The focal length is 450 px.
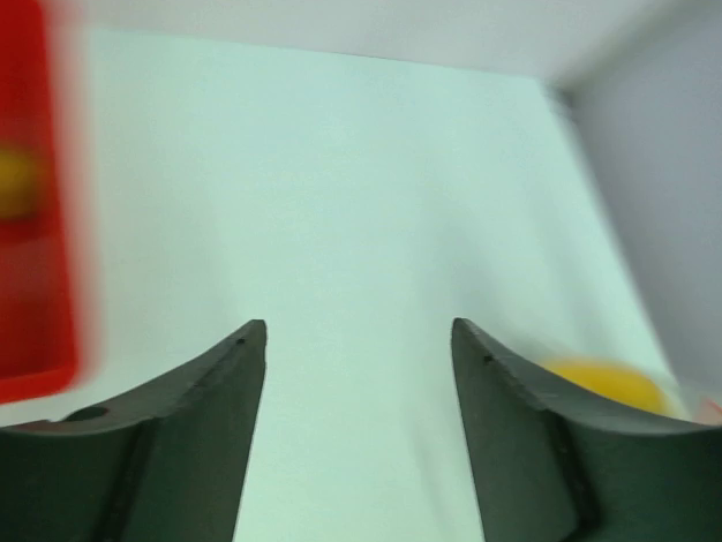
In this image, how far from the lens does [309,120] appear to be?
0.49m

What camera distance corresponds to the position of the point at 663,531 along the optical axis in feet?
0.17

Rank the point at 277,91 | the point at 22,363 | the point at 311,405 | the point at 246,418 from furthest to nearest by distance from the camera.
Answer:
the point at 277,91 > the point at 311,405 > the point at 22,363 > the point at 246,418

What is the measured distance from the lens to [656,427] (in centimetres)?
6.2

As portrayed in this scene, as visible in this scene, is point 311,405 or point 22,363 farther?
point 311,405

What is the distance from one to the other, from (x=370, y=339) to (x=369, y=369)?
2.9 centimetres

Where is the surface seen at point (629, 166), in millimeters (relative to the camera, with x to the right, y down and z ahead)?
(435, -170, 722)

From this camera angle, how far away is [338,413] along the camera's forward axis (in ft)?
1.29

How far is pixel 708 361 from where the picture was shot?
667mm

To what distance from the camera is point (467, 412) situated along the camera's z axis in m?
0.13

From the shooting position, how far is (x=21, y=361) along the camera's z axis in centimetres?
29.7

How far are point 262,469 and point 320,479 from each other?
5.0 centimetres

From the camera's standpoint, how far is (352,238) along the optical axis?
0.46m

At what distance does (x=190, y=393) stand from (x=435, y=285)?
42.9cm

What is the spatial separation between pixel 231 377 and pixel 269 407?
274 mm

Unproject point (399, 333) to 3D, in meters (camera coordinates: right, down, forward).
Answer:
(0.038, 0.063, 0.453)

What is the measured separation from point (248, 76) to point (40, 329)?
31.0cm

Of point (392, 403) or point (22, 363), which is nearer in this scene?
point (22, 363)

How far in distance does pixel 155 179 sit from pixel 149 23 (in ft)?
0.55

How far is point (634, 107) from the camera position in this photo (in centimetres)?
70.3

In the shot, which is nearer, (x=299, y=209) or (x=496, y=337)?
(x=299, y=209)

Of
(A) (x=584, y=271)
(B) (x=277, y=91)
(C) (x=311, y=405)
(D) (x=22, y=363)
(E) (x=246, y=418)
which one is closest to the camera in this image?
(E) (x=246, y=418)

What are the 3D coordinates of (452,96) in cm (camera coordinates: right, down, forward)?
(12.7, -24.4, 62.5)
